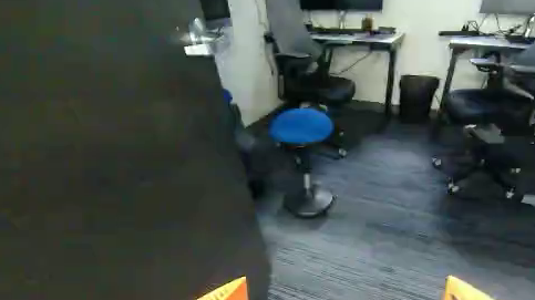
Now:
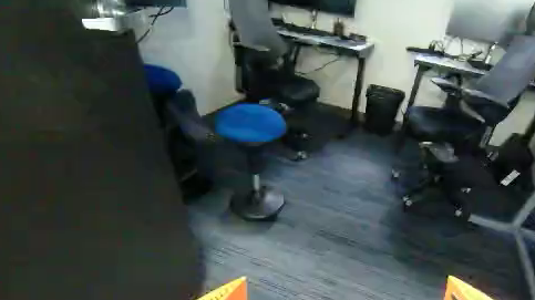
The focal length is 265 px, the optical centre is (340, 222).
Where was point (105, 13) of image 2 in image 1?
[196, 40]
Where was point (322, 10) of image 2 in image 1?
[350, 9]
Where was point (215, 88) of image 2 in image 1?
[256, 98]
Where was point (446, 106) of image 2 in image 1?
[488, 86]
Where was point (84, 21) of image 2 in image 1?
[186, 49]
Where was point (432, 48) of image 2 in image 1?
[466, 29]
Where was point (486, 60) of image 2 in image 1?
[526, 33]
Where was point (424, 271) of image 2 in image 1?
[479, 255]
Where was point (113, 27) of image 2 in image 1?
[207, 51]
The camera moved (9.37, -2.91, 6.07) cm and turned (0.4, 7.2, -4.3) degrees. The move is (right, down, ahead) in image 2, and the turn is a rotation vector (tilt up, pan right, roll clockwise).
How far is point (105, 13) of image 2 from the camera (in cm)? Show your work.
Same point in image 1: (196, 40)
Lens distortion: too large to triangulate
Estimated depth ≈ 49.5 cm
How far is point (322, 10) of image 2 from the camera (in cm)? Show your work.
Same point in image 1: (350, 9)
Lens distortion: small
With the camera's turn undone = (350, 9) rotated by (-0.4, -7.2, 4.3) degrees = (333, 12)
Disparity in x = 333 - 322 = 11 px
Pixels from centre = 333 - 340 = -7 px
Depth = (focal length · move right - pixels from centre · move ahead) / disparity = (265 · 9.37 - (-7) · 6.07) / 11 = (2483.05 - (-42.49)) / 11 = 2525.54 / 11 = 229.6 cm
